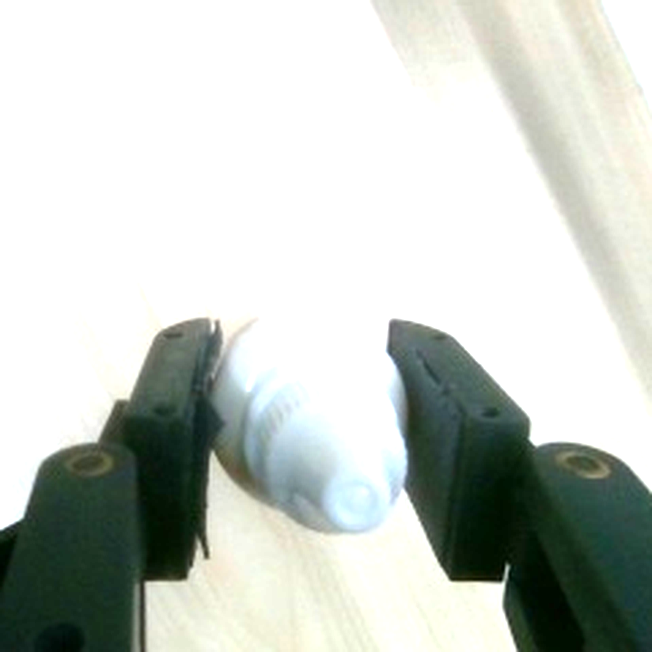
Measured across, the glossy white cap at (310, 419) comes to 27 mm.
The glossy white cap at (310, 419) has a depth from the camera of 75 mm.
